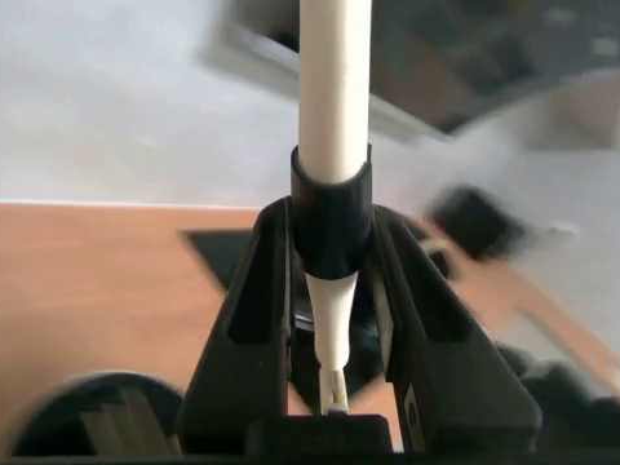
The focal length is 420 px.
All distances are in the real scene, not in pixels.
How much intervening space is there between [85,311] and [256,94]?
421 mm

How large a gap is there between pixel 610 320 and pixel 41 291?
2105 millimetres

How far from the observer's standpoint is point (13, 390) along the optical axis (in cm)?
42.1

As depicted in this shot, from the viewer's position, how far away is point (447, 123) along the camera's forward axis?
38.48 inches

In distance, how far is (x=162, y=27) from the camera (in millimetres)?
548

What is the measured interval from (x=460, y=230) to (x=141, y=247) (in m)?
1.362

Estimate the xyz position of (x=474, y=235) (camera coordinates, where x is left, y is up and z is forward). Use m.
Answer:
(-0.650, -0.013, 1.680)

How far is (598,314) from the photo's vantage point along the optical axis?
1839mm

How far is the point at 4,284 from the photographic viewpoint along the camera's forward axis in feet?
1.635

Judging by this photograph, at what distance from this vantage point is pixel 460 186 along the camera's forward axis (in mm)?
1753

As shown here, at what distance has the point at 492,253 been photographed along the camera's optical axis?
1.727m

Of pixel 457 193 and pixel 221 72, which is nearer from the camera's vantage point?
pixel 221 72

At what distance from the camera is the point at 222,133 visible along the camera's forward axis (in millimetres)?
742

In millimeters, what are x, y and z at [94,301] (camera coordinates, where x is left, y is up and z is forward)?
(292, -94, 562)

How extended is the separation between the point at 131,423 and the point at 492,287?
5.019 ft

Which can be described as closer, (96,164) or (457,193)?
(96,164)

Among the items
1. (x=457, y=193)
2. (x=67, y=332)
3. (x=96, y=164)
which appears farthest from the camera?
(x=457, y=193)

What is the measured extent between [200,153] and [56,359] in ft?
1.336

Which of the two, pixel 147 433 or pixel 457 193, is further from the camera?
pixel 457 193

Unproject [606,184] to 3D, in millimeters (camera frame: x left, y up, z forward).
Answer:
(-1266, 207, 1816)

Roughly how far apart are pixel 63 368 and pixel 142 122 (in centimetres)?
36.2

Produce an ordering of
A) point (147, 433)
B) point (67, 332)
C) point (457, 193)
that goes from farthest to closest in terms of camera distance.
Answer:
point (457, 193) > point (67, 332) > point (147, 433)

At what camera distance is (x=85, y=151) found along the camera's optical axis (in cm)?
60.9
